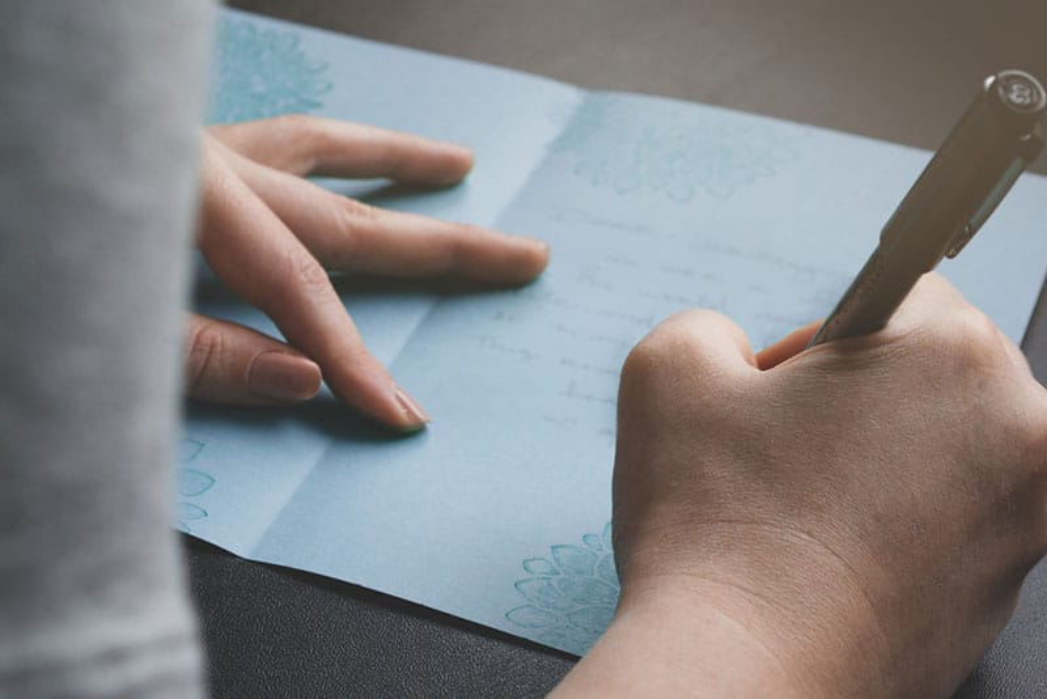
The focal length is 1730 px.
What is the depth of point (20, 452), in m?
0.238
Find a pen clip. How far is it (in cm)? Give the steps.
Position in the image: (986, 208)
Edges: (948, 257), (1024, 160)
Span in the image = √((1024 - 948)² + (257 - 160)²) = 123 px
Actual span ≈ 2.7 cm
Distance from the camera = focal length × actual span / span in the image = 1730 × 2.7 / 123 = 38.0 cm
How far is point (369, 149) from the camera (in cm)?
55.7
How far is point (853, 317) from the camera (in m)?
0.401
